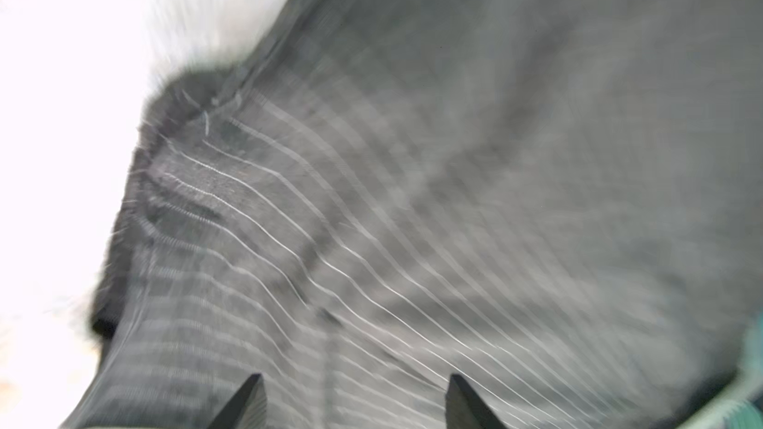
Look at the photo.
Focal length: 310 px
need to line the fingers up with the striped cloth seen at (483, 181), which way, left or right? Right, no doubt.
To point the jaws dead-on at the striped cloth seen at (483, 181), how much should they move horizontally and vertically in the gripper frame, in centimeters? It's 7.6 cm to the right and 2.1 cm up.
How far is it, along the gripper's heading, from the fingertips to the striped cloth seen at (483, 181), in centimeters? Still 10.6 cm.
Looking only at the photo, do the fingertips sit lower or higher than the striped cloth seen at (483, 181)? In the photo, the fingertips appear lower than the striped cloth seen at (483, 181).
